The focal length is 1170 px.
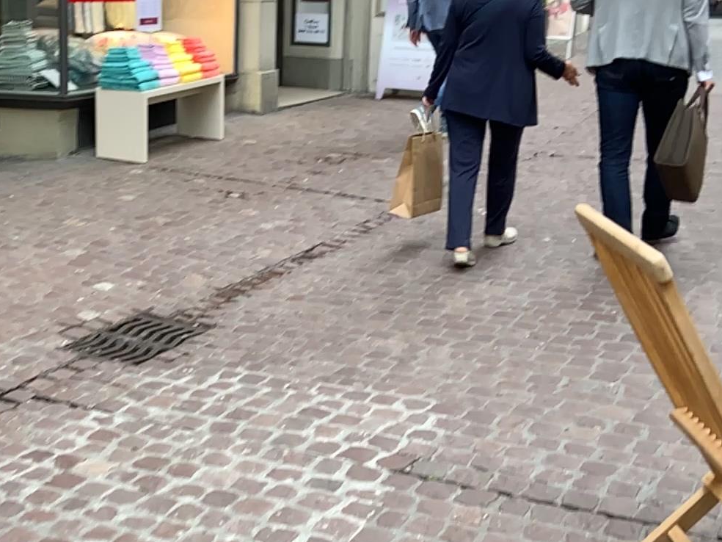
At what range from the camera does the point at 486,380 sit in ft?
13.3

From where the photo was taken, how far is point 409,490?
3.28 meters

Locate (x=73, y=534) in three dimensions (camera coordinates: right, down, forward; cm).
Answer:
(-75, 69, 307)

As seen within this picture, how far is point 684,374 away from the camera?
2501mm

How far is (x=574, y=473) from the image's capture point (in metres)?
3.36

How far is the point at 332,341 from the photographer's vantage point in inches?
177

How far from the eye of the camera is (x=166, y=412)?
3849 mm

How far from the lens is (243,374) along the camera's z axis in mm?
4167

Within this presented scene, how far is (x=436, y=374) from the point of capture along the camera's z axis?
413 cm

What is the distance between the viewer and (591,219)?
2.43 m
